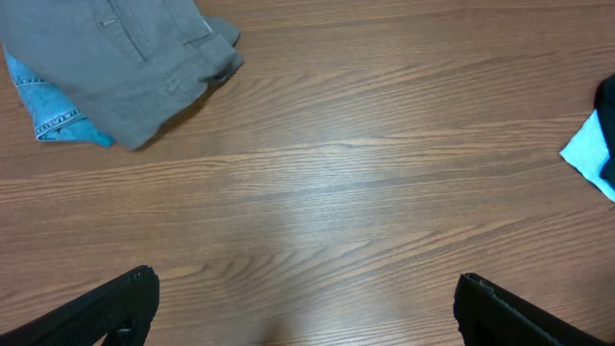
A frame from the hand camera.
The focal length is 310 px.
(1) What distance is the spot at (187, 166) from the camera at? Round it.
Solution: 0.48 meters
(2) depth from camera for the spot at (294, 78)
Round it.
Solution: 0.52 meters
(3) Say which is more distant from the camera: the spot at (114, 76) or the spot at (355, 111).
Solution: The spot at (355, 111)
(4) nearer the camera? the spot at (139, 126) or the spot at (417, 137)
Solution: The spot at (139, 126)
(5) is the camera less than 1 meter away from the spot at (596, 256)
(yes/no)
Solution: Yes
